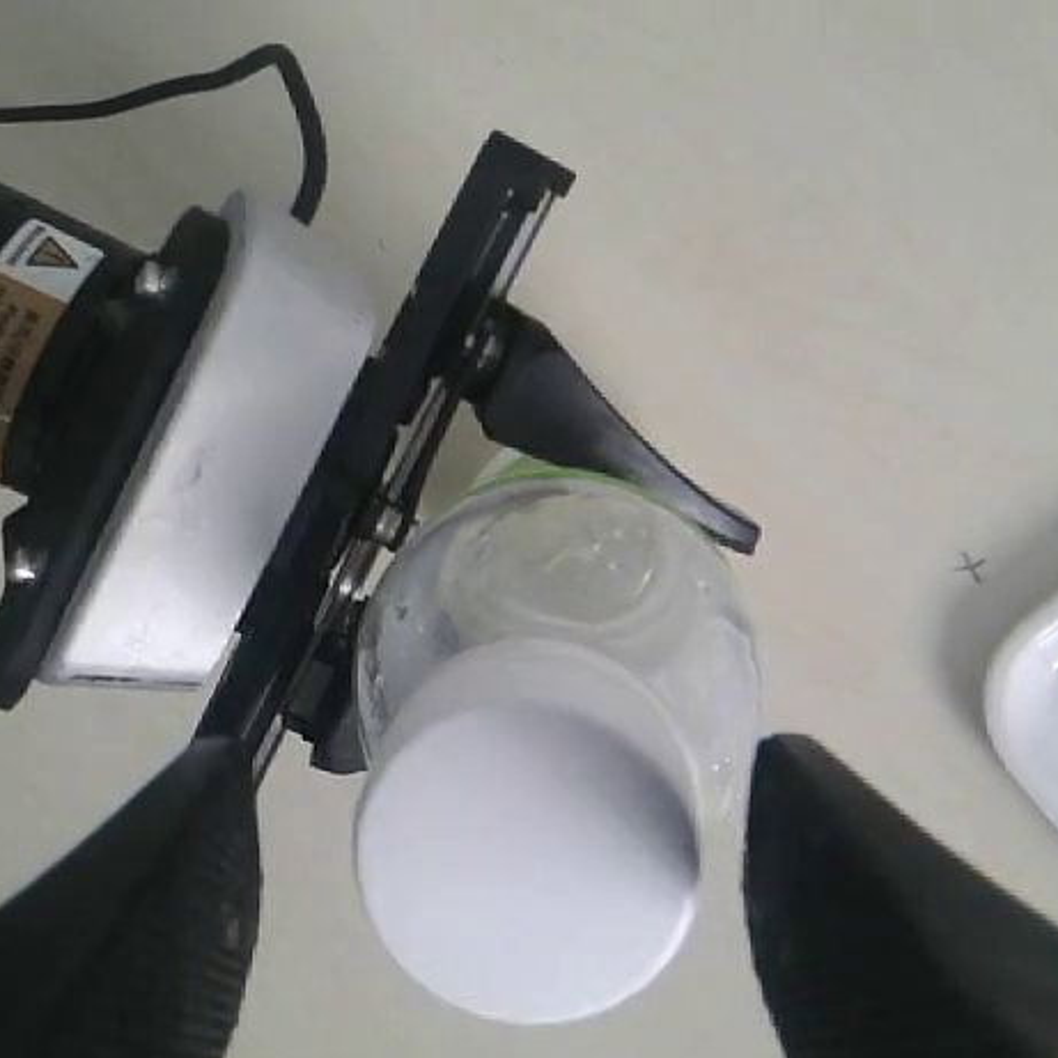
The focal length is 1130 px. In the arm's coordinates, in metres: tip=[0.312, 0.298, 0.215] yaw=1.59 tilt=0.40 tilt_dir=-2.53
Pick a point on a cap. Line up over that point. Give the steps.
Cap: pixel (524, 864)
Going straight down, the gripper lands at: (517, 809)
Error right in the image ≈ 0.001 m
Error up in the image ≈ -0.006 m
Image right, in the arm's axes = (cos(yaw), sin(yaw)) = (cos(1.59), sin(1.59)) = (-0.019, 1.000)
Image up, in the arm's axes = (-sin(yaw), cos(yaw)) = (-1.000, -0.019)
Move = error right × image right + error up × image up = 0.001 × (-0.019, 1.000) + (-0.006) × (-1.000, -0.019) = (0.006, 0.001) m
Goal = tip + move = (0.312, 0.298) + (0.006, 0.001) = (0.318, 0.299) m
Distance to move = √(0.006² + 0.001²) = 0.006 m
Lined up before moving (within 0.02 m)? 0.006 < 0.02, so yes
